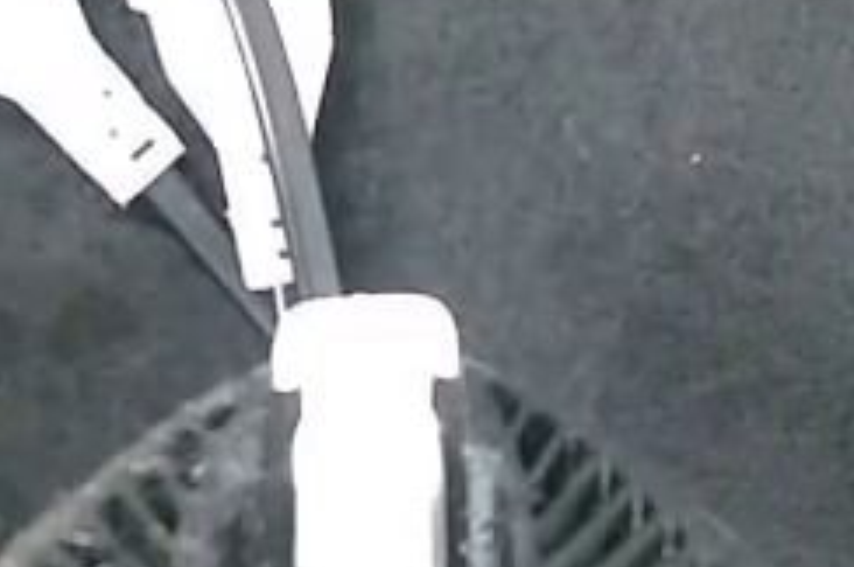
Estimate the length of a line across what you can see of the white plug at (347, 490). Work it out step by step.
Physical size ~ 1.1 cm
Edges: (295, 490), (442, 490)
Size in the image = 442 - 295 = 147 px
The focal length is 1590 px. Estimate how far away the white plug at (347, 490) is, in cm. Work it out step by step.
Depth = focal length * physical size / size in the image = 1590 * 1.1 / 147 = 11.9 cm
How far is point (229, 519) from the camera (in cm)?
11.2
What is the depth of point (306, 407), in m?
0.125
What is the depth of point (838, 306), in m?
0.191
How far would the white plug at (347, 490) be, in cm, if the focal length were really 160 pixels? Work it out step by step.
Depth = focal length * physical size / size in the image = 160 * 1.1 / 147 = 1.2 cm
